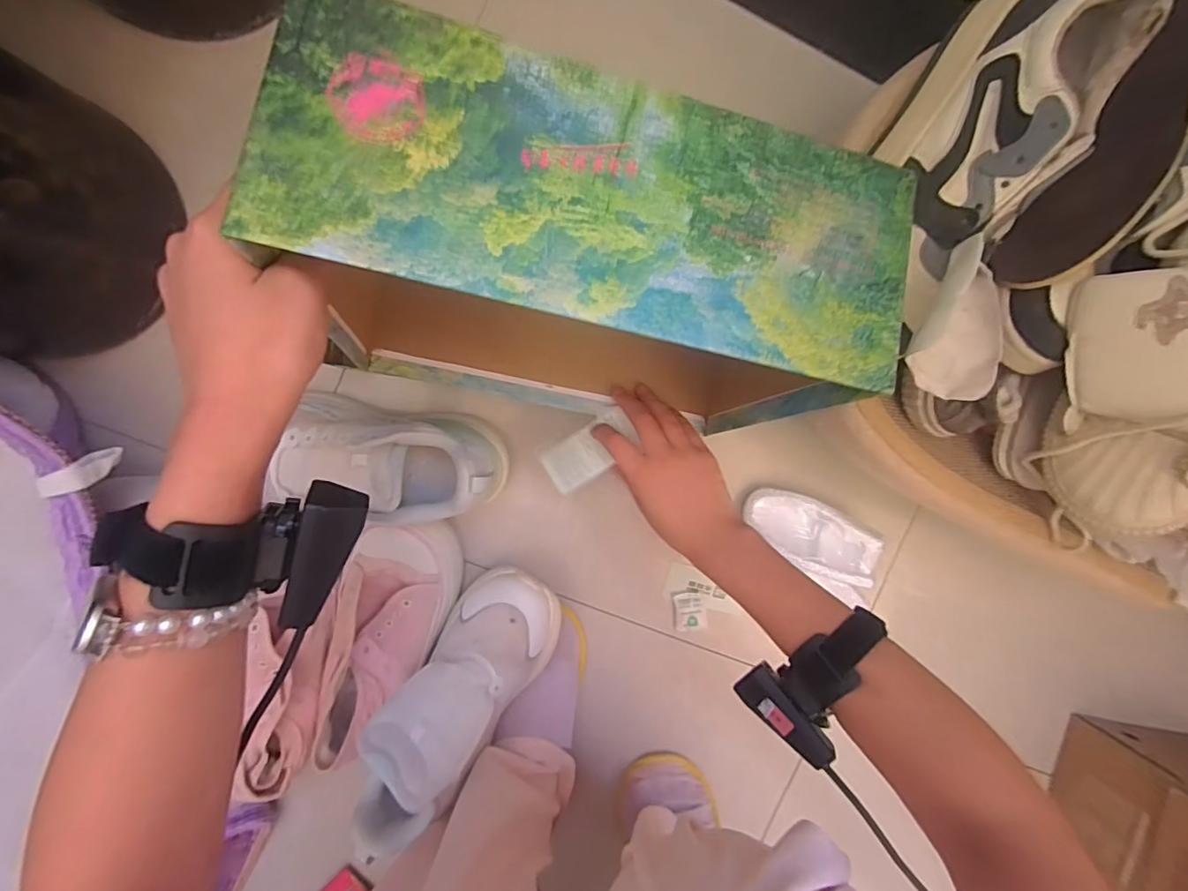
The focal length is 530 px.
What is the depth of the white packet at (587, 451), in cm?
45.3
